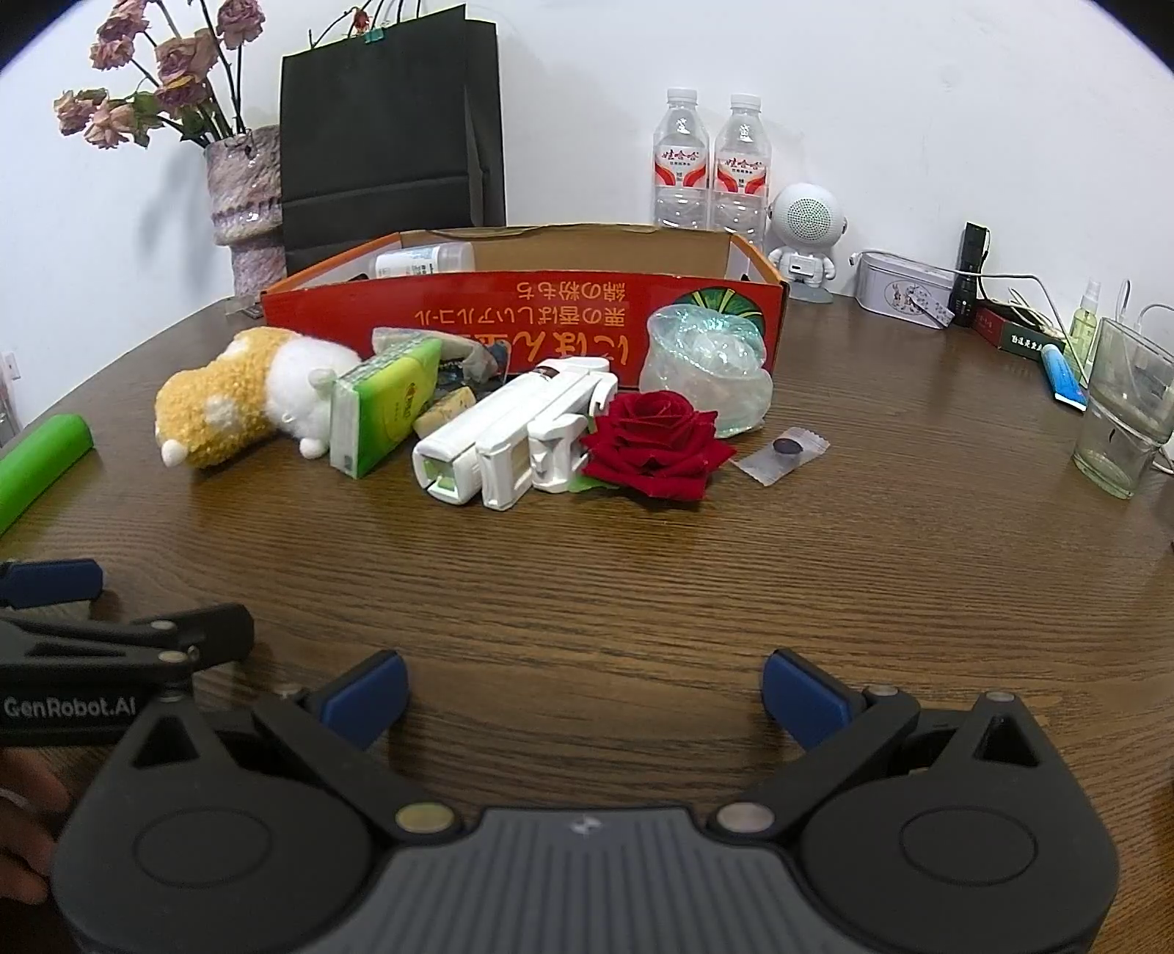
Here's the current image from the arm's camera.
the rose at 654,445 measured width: 53 mm.
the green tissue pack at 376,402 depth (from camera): 224 mm.
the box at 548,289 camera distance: 276 mm.
